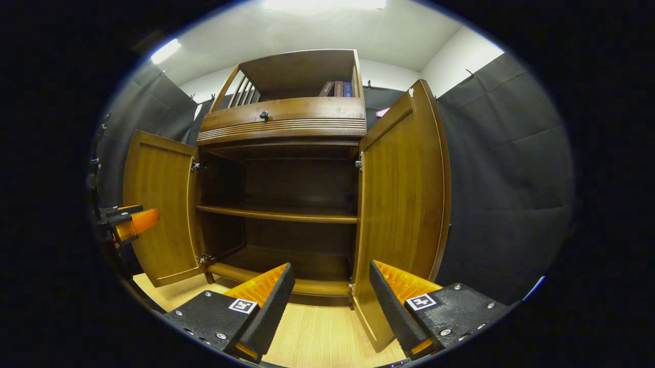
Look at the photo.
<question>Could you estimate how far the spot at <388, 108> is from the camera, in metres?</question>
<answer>0.978 metres</answer>
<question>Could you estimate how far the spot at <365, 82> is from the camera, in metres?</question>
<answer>1.074 metres</answer>
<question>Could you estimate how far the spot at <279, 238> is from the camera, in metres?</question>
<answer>0.803 metres</answer>
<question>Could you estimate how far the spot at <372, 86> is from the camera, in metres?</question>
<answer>1.024 metres</answer>
